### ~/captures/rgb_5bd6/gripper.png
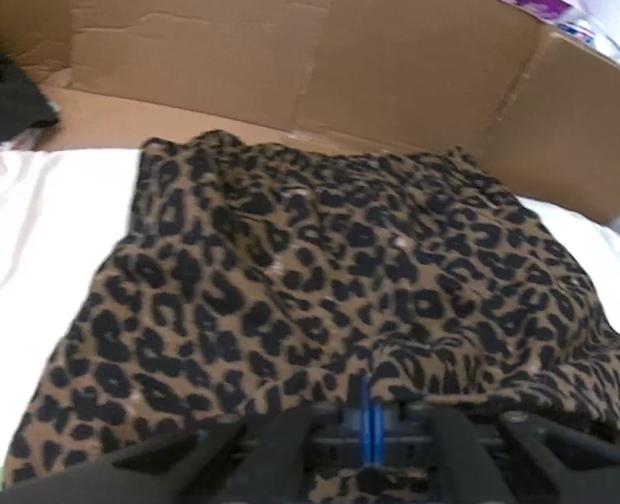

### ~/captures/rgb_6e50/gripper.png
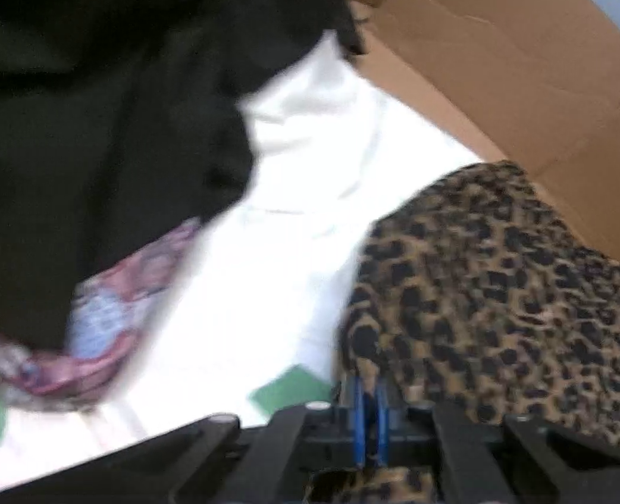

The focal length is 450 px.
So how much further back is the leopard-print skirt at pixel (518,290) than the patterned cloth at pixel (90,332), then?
Around 15.7 cm, I think.
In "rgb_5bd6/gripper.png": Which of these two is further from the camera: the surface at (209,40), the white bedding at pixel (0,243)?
The surface at (209,40) sits farther back.
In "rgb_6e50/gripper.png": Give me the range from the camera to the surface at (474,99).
Depth: 49.7 cm.
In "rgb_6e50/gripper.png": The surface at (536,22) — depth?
Maybe 40.2 cm.
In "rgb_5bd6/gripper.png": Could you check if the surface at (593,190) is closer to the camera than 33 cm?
no
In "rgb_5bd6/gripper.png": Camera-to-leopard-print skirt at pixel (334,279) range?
33.0 cm, roughly.
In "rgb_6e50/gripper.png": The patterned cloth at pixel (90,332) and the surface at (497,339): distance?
Close to 27.4 cm.
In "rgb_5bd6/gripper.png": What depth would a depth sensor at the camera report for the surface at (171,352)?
I'd say 25.6 cm.
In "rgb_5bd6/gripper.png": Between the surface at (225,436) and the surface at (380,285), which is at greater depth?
It's the surface at (380,285).
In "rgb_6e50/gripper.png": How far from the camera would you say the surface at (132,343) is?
That's 18.9 cm.
